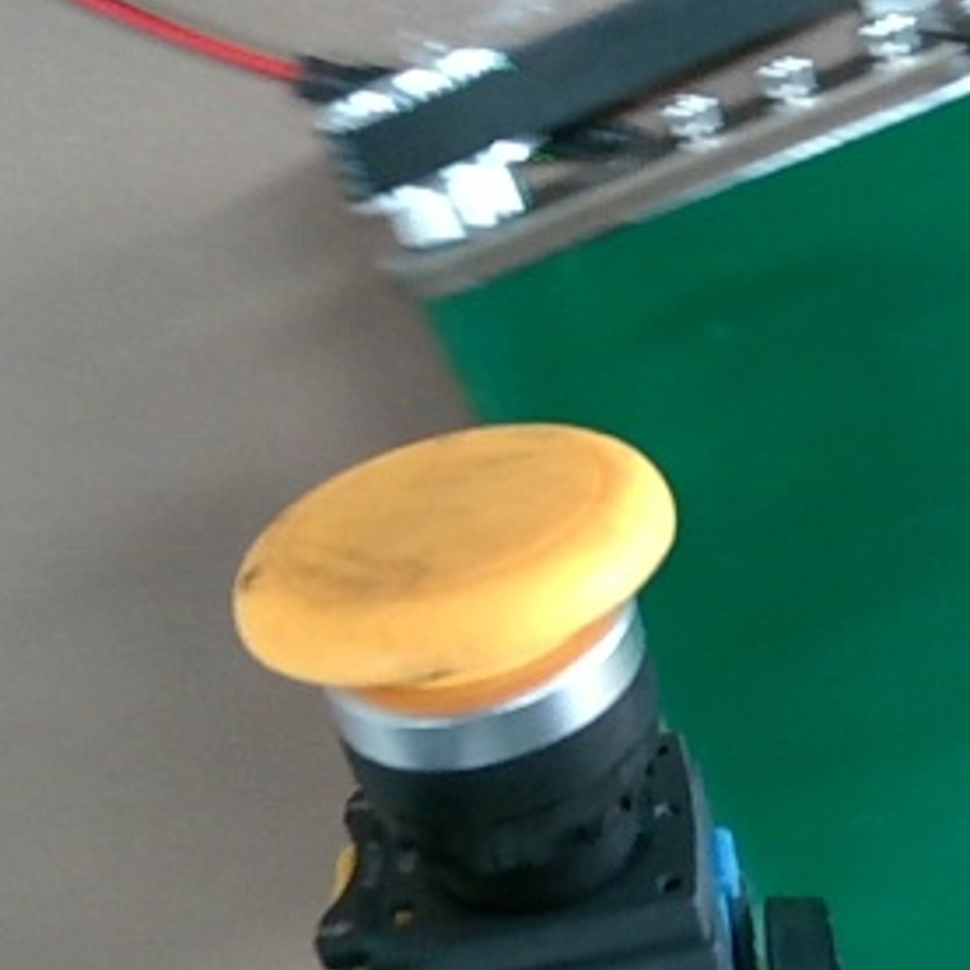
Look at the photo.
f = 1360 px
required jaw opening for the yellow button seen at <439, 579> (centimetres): 3.7
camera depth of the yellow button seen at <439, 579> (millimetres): 110
